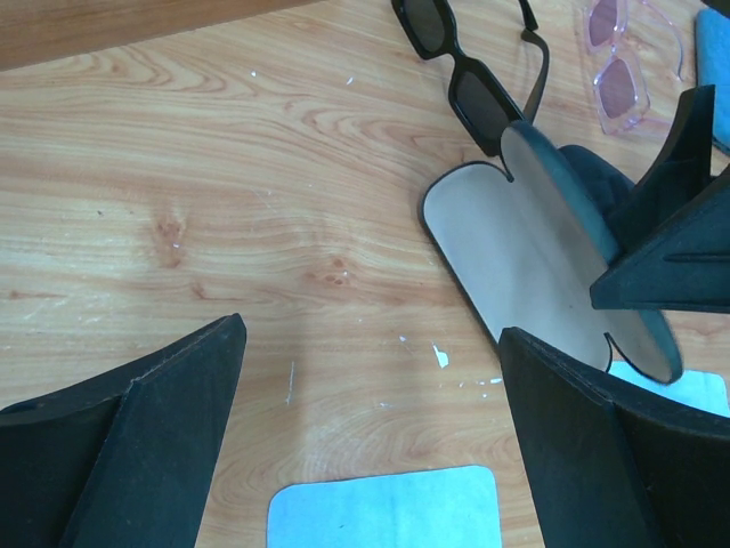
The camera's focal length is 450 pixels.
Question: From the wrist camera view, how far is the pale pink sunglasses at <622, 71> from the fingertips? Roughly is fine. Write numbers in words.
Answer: three hundred seventy-four millimetres

